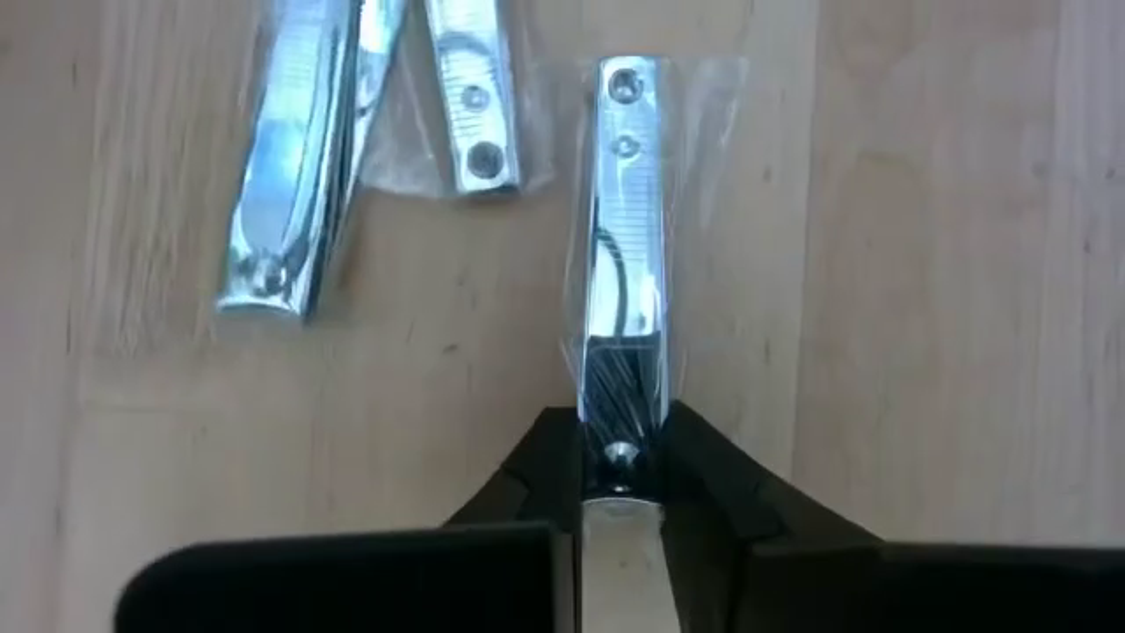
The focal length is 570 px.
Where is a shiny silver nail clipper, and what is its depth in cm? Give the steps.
Pixel: (338, 34)
Edge pixels: (253, 143), (358, 166)
Apparent span = √((358 - 253)² + (166 - 143)²) = 107 px
Real span ≈ 1.5 cm
Distance = focal length × real span / apparent span = 570 × 1.5 / 107 = 8.0 cm
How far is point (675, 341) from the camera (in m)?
0.092
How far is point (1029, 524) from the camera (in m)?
0.098
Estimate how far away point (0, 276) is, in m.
0.084
